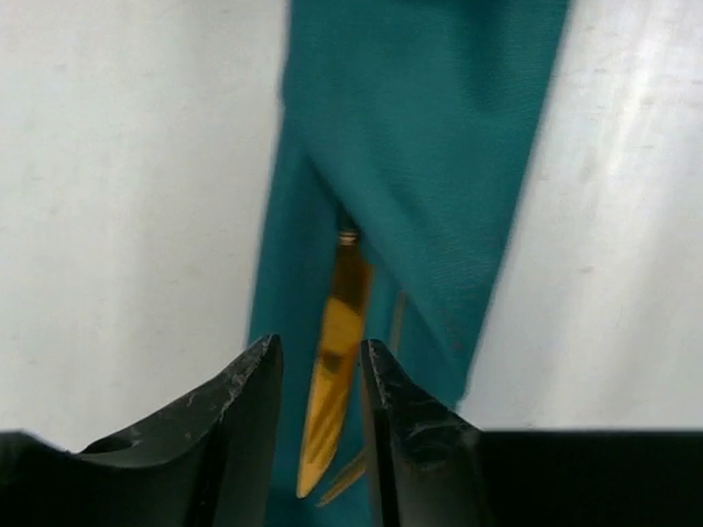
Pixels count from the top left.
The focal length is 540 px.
the point at [255, 294] depth estimate (metres) = 0.213
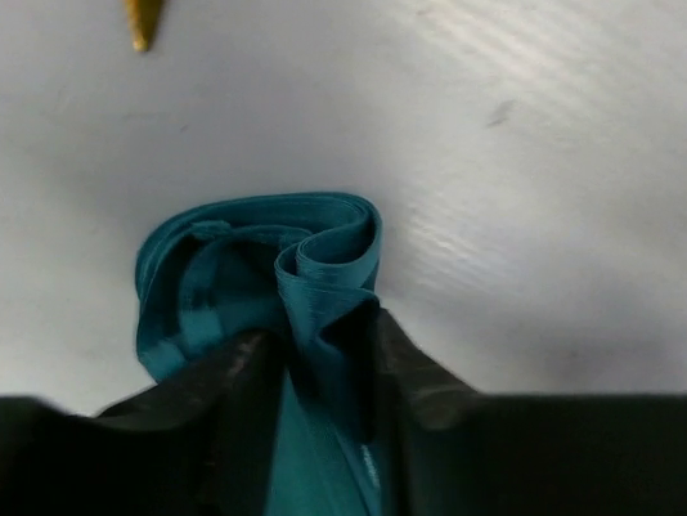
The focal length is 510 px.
the point at [387, 366] depth estimate (metres) = 0.096
